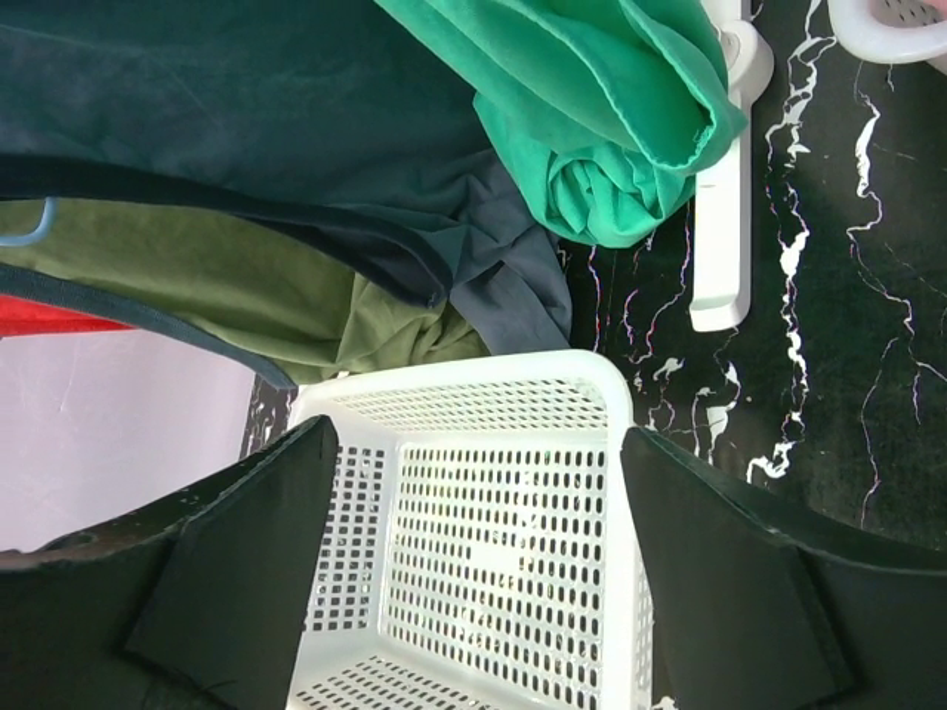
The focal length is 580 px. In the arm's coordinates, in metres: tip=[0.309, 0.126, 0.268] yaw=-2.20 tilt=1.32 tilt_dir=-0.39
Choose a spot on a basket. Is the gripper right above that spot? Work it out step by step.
Basket: at (481, 585)
Spot straight below the gripper: (793, 507)
Error right in the image ≈ -0.238 m
Error up in the image ≈ -0.041 m
Image right, in the arm's axes = (cos(yaw), sin(yaw)) = (cos(-2.20), sin(-2.20)) = (-0.589, -0.808)
Image up, in the arm's axes = (-sin(yaw), cos(yaw)) = (0.808, -0.589)
Move = error right · image right + error up · image up = -0.238 · (-0.589, -0.808) + (-0.041) · (0.808, -0.589) = (0.107, 0.216) m
New position = tip + move = (0.309, 0.126) + (0.107, 0.216) = (0.416, 0.342) m
Length of the move = √(0.107² + 0.216²) = 0.241 m
Lined up (within 0.02 m)? 0.241 ≥ 0.02, so no
